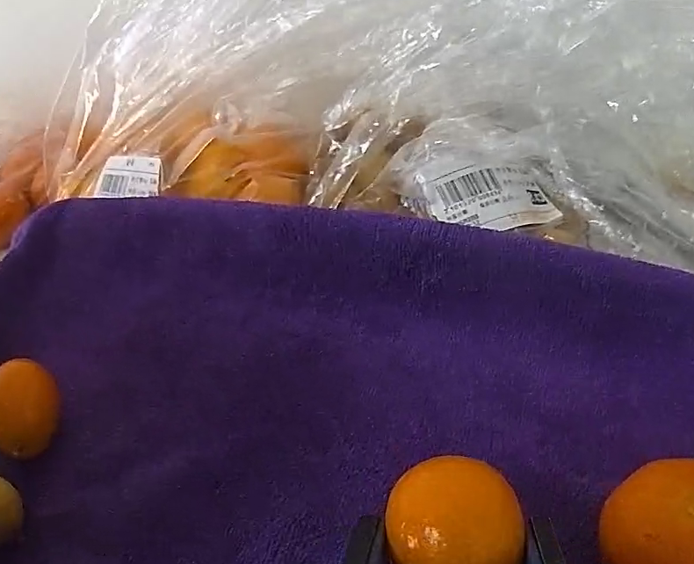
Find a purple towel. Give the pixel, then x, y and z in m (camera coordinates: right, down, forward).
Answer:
[357,343], at (0.003, 0.021, 0.184)

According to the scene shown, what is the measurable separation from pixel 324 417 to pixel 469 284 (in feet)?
0.207

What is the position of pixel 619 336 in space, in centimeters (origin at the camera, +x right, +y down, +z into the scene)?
(8.5, 1.5, 15.5)

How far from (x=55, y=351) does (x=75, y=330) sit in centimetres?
1.2

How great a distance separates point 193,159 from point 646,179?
19.7 cm

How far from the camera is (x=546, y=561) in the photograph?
0.279 feet

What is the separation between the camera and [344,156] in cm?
22.3

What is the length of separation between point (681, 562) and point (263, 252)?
0.166m

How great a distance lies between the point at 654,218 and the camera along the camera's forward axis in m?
0.179

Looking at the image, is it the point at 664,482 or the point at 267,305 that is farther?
the point at 267,305

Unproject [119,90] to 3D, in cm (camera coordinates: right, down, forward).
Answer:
(-13.3, -11.4, 28.1)

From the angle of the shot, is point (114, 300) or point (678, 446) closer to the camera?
point (678, 446)

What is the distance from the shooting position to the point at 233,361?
0.186 m

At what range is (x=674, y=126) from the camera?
0.675 ft

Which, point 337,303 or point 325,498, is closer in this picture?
point 325,498

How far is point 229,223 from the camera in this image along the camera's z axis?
202 millimetres

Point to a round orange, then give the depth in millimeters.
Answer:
(455, 531), 94 millimeters

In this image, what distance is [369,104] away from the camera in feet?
0.811

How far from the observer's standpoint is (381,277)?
185 mm
